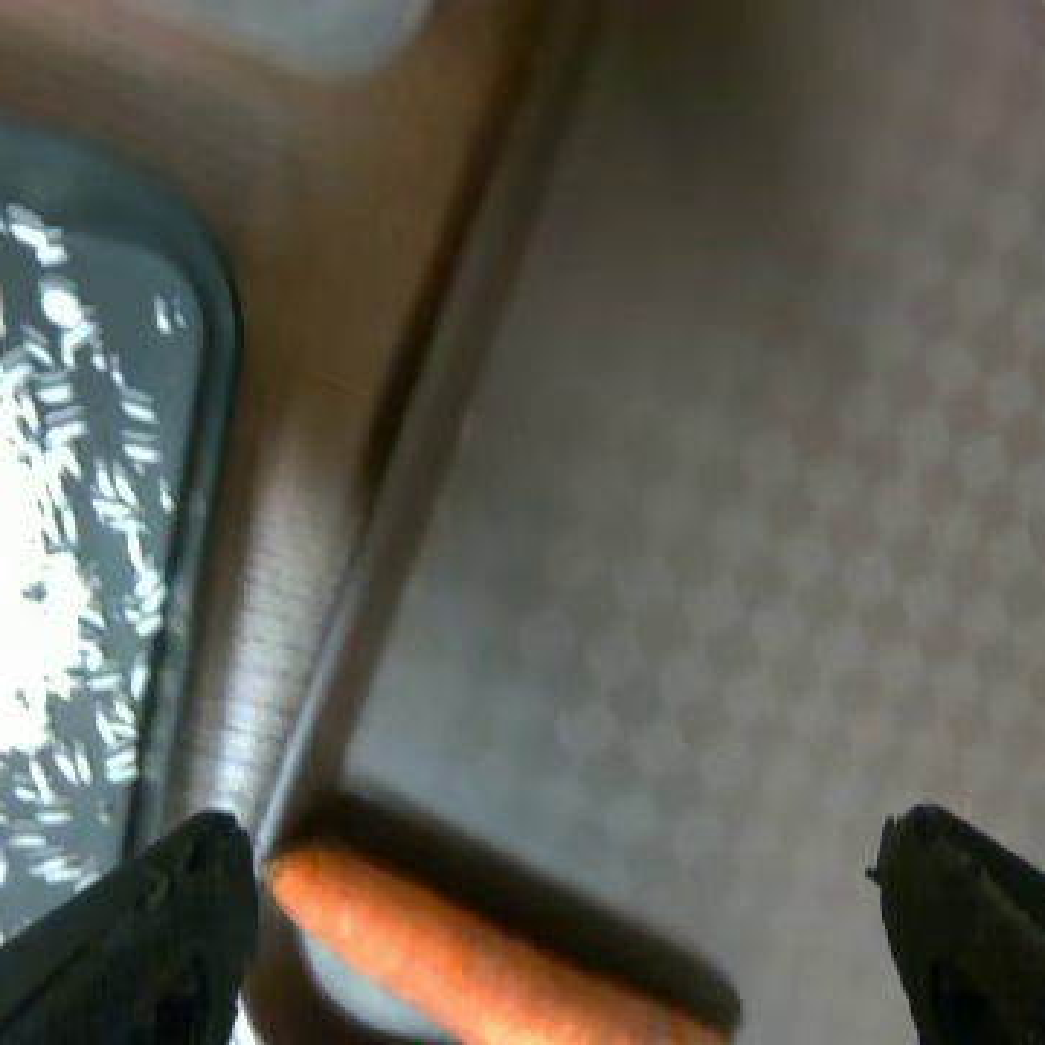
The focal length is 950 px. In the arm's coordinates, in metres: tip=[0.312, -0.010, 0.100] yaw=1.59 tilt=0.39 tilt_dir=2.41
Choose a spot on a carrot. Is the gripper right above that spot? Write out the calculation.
Carrot: pixel (506, 997)
Spot straight below the gripper: (419, 596)
Gap right in the image: about 0.013 m
Gap up in the image: about -0.077 m
Image right, in the arm's axes = (cos(yaw), sin(yaw)) = (cos(1.59), sin(1.59)) = (-0.019, 1.000)
Image up, in the arm's axes = (-sin(yaw), cos(yaw)) = (-1.000, -0.019)
Move = gap right * image right + gap up * image up = 0.013 * (-0.019, 1.000) + (-0.077) * (-1.000, -0.019) = (0.077, 0.014) m
Goal = tip + move = (0.312, -0.010) + (0.077, 0.014) = (0.389, 0.004) m
Distance to move = sqrt(0.077^2 + 0.014^2) = 0.078 m
Lined up (within 0.02 m)? 0.078 >= 0.02, so no
